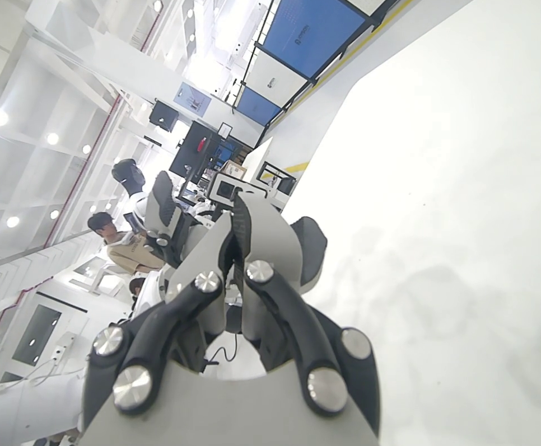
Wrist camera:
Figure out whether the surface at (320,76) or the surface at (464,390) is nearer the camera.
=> surface at (464,390)
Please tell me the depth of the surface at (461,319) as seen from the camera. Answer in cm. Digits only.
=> 20.1
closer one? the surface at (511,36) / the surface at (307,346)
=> surface at (307,346)
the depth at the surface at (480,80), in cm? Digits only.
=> 28.9
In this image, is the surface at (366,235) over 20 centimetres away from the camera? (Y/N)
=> Y
